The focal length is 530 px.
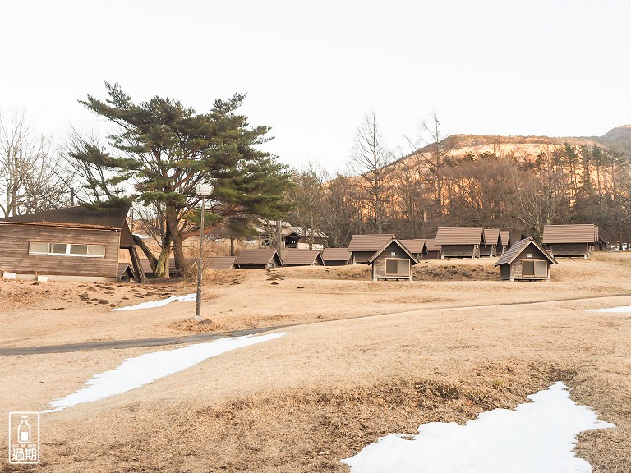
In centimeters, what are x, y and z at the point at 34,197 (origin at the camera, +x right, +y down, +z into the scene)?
(-2834, -393, 5334)

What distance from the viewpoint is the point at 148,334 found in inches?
878

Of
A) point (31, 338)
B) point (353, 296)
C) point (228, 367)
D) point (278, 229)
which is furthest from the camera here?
point (278, 229)

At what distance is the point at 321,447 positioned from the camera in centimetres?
656

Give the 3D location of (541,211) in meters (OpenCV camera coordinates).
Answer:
(31.32, -3.48, 73.56)

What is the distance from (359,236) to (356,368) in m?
49.1

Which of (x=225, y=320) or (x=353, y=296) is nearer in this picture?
(x=225, y=320)

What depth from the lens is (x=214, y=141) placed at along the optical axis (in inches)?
1725

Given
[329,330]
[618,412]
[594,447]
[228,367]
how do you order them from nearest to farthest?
[594,447] < [618,412] < [228,367] < [329,330]

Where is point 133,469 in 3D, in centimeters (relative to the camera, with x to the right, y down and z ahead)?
(-207, 265, 602)

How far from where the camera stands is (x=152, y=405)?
8578 mm

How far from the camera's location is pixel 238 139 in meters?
45.1

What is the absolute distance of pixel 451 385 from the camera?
8.48m

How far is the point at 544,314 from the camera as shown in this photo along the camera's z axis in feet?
59.0

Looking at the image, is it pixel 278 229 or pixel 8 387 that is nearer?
pixel 8 387

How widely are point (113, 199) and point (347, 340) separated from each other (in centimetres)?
3250

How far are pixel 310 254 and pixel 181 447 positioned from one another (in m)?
56.6

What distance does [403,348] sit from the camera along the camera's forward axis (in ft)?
39.1

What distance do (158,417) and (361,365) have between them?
4.01 meters

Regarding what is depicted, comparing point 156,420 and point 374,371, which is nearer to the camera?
point 156,420

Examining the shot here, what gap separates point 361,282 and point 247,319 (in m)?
16.6

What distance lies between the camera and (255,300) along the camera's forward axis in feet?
107

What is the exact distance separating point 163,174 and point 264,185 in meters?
8.36
